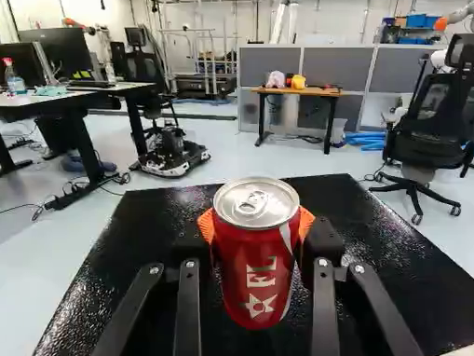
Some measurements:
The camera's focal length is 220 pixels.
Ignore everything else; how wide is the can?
5.0 cm.
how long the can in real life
11.5 cm.
